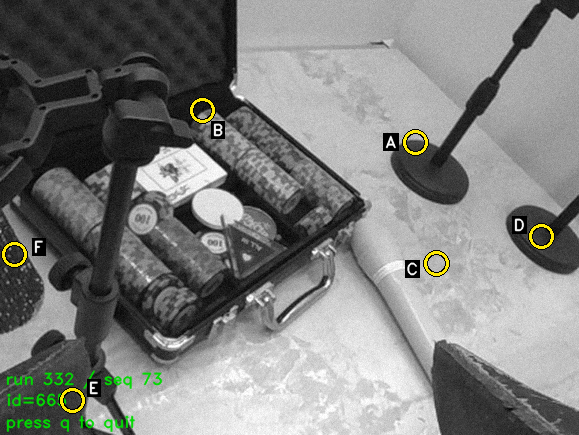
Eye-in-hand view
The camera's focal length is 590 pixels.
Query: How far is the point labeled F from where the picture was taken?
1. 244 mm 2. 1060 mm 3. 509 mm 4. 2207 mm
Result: 1
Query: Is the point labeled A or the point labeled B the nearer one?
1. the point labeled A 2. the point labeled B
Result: 2
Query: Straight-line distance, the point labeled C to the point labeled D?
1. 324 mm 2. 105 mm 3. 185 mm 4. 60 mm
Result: 3
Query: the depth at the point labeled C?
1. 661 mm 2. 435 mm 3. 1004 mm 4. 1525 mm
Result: 1
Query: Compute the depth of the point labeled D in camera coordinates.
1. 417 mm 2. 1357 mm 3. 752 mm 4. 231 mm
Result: 3
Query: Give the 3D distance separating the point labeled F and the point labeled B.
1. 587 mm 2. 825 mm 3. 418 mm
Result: 3
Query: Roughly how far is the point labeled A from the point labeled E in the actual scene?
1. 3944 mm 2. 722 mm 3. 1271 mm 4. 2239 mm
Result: 2
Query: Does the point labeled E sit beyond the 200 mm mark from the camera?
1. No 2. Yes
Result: 1
